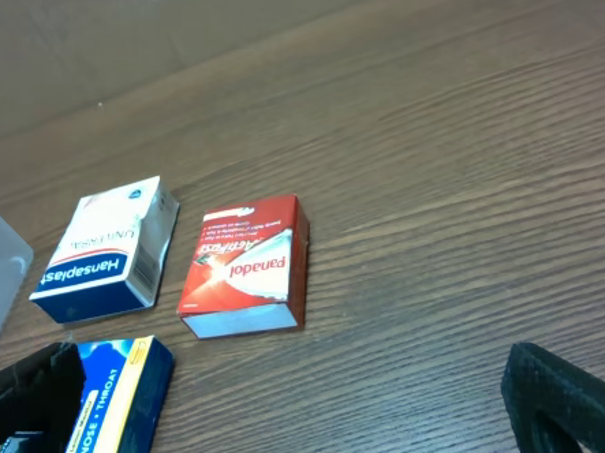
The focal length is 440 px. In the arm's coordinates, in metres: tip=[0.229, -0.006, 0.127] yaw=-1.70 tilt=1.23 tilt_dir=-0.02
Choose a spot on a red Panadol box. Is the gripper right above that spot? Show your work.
Red Panadol box: pixel (243, 294)
Where the gripper would land: below the picture
Gap right in the picture ≈ -0.062 m
Gap up in the picture ≈ 0.102 m
Picture right, in the arm's axes = (cos(yaw), sin(yaw)) = (cos(-1.70), sin(-1.70)) = (-0.129, -0.992)
Picture up, in the arm's axes = (-sin(yaw), cos(yaw)) = (0.992, -0.129)
Move = gap right × picture right + gap up × picture up = -0.062 × (-0.129, -0.992) + 0.102 × (0.992, -0.129) = (0.109, 0.048) m
Goal = tip + move = (0.229, -0.006) + (0.109, 0.048) = (0.338, 0.042) m
Distance to move = √(0.109² + 0.048²) = 0.119 m
Lined up (within 0.02 m)? 0.119 ≥ 0.02, so no
